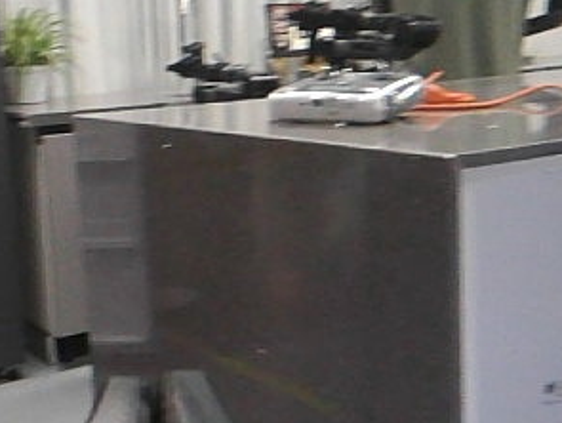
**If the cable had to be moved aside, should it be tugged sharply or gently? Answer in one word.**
Gently

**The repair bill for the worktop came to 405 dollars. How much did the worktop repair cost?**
The worktop repair cost 405 dollars.

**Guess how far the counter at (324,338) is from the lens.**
About 1.129 meters

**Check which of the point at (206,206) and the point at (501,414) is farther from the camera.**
The point at (206,206)

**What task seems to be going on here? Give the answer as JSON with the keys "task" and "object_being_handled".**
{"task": "unclear", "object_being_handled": null}

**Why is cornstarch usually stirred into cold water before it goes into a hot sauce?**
Mixing it with cold water first keeps it from forming lumps in the hot sauce.

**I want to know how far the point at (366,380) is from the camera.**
About 1.089 meters

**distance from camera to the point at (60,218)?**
About 3.026 meters

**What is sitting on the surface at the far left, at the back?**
A potted plant

